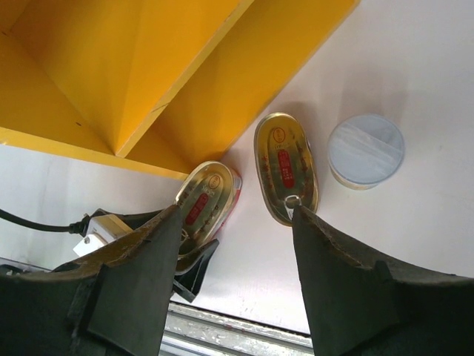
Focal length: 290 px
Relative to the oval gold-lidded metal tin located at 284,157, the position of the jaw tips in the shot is lower.
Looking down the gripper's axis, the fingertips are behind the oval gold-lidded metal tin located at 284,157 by 17.0 cm.
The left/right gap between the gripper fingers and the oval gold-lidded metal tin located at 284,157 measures 6.0 cm to the right.
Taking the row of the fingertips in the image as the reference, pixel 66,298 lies below it.
